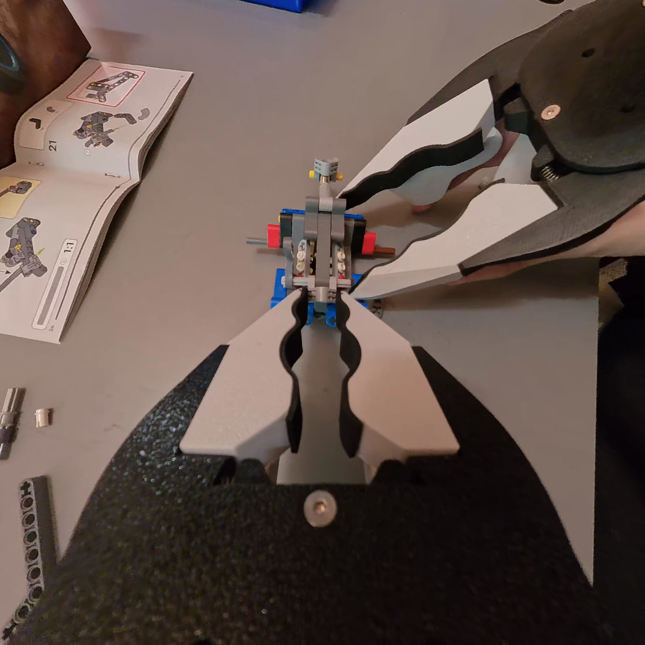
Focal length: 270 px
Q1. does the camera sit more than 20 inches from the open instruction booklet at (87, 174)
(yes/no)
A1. No.

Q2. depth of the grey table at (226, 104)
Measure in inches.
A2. 9.7

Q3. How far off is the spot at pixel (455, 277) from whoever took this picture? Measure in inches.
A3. 5.2

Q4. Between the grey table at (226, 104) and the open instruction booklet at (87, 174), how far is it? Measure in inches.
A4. 5.2

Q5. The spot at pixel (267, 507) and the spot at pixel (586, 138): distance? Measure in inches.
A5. 6.3

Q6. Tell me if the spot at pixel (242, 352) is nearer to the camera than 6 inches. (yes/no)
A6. Yes.

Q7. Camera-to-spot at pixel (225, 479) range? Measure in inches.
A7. 2.4

